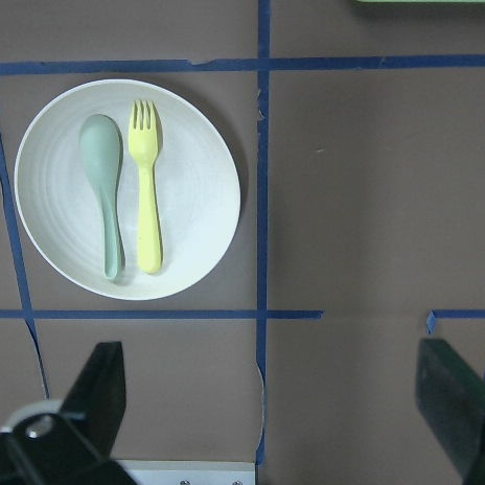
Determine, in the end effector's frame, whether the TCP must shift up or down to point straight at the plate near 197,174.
It's up.
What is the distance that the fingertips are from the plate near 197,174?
Roughly 11.9 inches.
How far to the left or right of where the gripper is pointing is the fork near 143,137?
About 3.8 inches left.
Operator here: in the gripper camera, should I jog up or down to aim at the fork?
Move up in the image.
